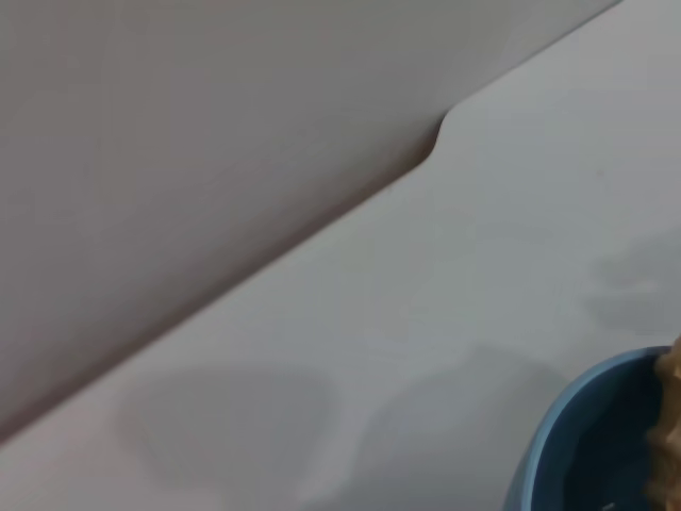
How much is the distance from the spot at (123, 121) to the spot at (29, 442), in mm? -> 168
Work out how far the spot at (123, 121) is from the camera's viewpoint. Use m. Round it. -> 0.27
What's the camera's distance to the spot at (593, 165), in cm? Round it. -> 43
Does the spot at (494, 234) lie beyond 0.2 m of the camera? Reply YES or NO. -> YES.
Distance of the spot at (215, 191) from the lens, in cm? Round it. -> 34
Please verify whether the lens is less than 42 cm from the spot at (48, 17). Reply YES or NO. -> YES.
